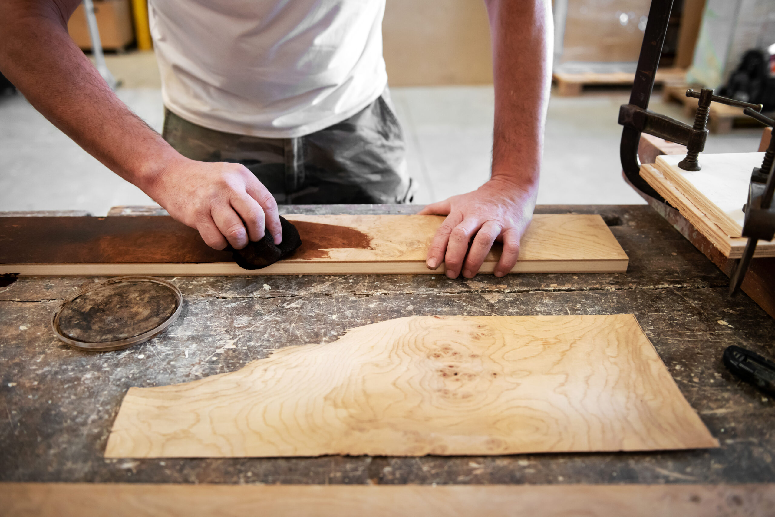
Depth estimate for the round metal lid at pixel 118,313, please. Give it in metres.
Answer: 0.624 metres.
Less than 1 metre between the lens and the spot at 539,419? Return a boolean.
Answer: True
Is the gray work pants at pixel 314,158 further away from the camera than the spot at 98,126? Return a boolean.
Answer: True
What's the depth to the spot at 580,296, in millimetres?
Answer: 666 millimetres.
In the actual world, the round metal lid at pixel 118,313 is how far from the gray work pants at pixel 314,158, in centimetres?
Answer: 38.4 centimetres.
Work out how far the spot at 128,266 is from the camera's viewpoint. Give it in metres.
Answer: 0.688 metres.
